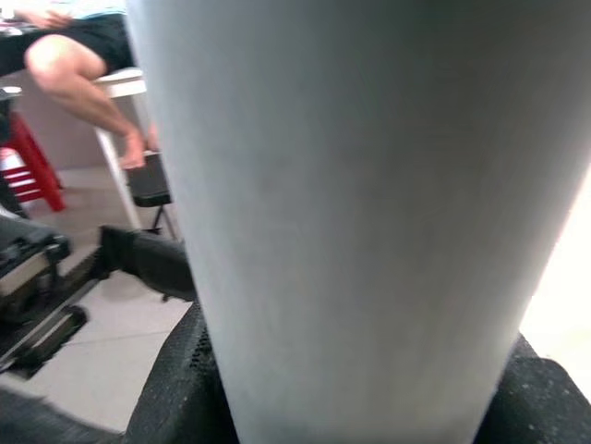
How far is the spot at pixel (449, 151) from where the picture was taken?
4.6 centimetres.
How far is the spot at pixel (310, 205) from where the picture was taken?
5.0 centimetres.
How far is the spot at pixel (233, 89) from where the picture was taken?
4.9 centimetres.
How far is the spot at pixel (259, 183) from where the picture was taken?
5.0 centimetres.
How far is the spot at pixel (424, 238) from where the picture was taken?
4.8 centimetres.
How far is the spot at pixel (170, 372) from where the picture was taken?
6.3 centimetres.
